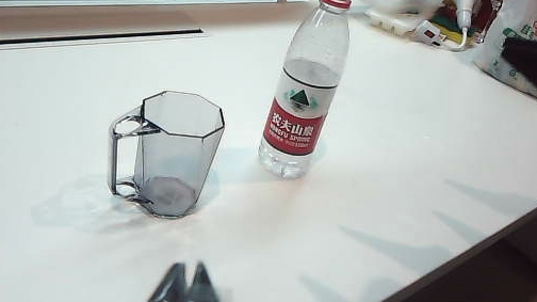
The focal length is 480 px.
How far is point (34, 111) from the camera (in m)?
0.589
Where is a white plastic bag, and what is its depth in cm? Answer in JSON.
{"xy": [533, 13], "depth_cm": 94.8}
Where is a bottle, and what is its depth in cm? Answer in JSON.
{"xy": [318, 49], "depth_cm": 49.7}
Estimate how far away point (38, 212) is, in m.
0.452
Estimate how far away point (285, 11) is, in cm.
115.2
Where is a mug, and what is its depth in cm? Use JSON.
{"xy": [180, 127], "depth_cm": 48.2}
